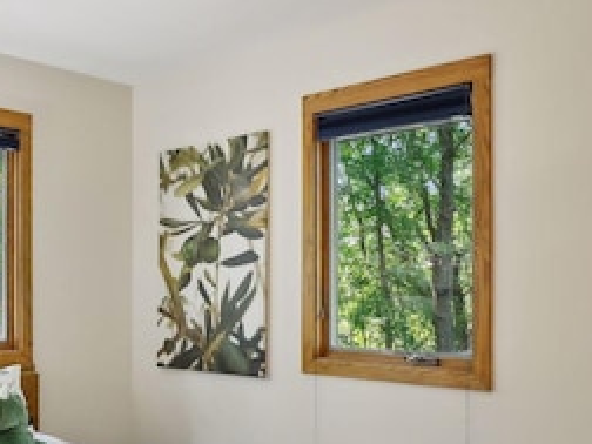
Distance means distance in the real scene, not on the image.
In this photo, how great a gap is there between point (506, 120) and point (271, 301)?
1.29 m

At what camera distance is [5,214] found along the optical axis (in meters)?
3.72

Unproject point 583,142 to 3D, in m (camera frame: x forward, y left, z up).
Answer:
(2.73, -0.97, 0.26)

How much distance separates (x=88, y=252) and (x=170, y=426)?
3.35ft

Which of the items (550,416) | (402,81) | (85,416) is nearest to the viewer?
(550,416)

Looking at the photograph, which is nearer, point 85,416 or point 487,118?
point 487,118

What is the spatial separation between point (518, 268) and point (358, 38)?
120 centimetres

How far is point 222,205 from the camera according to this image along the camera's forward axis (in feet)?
12.4

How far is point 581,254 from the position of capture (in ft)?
8.84

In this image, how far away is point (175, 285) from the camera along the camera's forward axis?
3953 mm

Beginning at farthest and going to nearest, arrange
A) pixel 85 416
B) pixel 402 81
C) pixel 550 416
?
pixel 85 416 → pixel 402 81 → pixel 550 416

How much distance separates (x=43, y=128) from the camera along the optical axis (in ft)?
12.7

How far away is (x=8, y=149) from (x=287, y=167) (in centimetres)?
137

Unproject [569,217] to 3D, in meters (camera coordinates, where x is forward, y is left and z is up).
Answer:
(2.73, -0.93, 0.00)

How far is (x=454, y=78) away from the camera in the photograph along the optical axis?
10.0 ft

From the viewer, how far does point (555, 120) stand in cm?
280

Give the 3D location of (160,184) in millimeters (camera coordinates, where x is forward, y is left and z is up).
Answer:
(4108, 730, 193)

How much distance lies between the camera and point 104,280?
13.3 ft

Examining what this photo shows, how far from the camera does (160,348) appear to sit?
3.98 m

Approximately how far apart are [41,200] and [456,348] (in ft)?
7.07

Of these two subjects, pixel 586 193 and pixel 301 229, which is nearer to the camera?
pixel 586 193

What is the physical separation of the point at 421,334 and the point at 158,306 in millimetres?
1539

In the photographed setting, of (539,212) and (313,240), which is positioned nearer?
(539,212)
